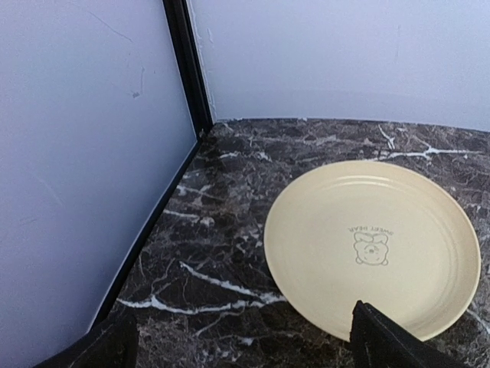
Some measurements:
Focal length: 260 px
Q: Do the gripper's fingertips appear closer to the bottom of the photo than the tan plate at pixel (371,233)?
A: Yes.
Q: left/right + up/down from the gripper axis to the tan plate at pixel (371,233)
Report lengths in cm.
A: Move 12.2 cm right and 4.5 cm down.
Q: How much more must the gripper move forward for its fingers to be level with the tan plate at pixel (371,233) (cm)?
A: About 12.4 cm, forward only.
